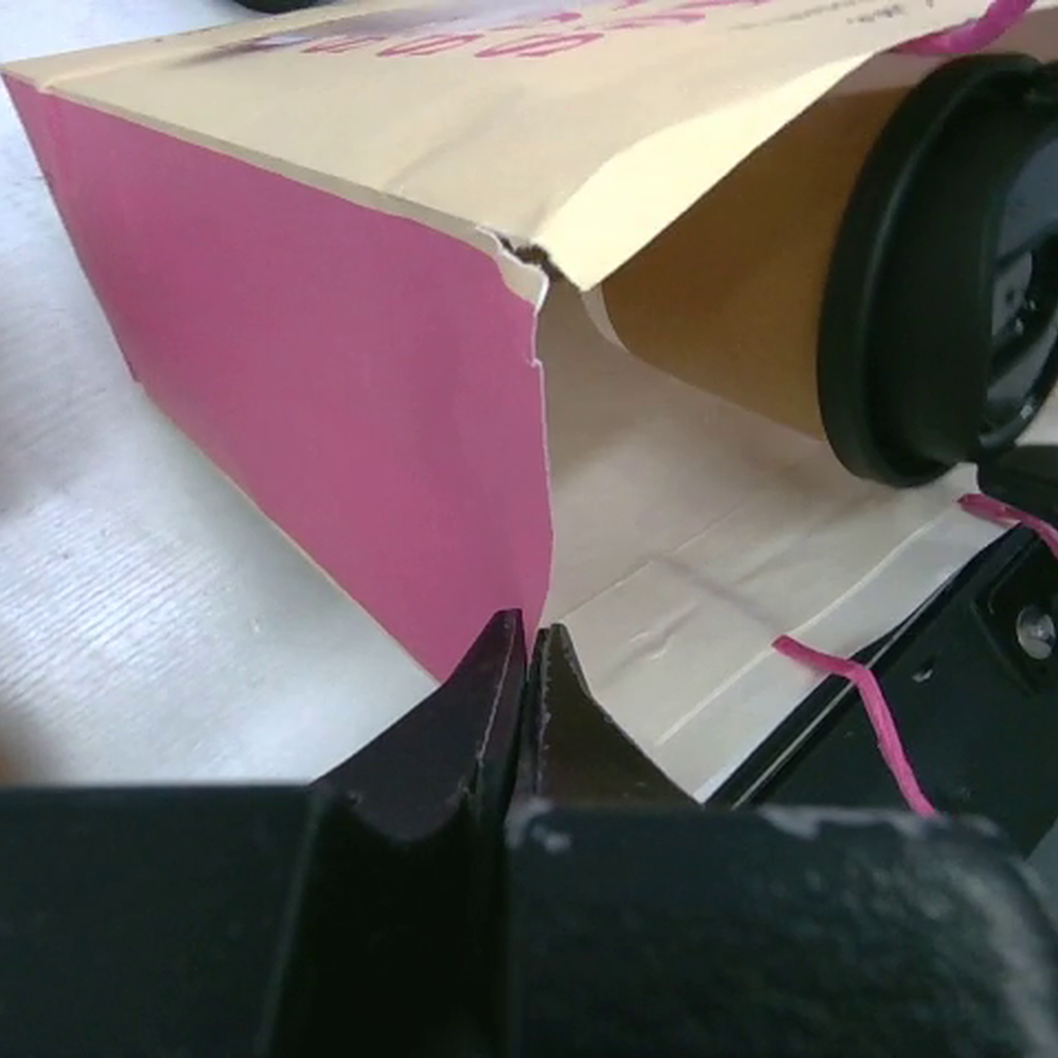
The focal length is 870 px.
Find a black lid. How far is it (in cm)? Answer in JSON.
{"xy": [968, 252], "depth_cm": 14.6}
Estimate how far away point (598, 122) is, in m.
0.107
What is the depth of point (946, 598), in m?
0.479
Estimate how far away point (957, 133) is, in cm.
15.0
